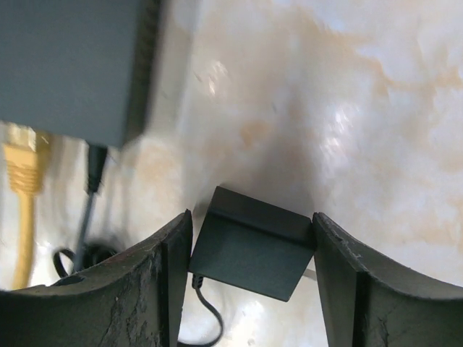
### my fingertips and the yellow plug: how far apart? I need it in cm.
9.9 cm

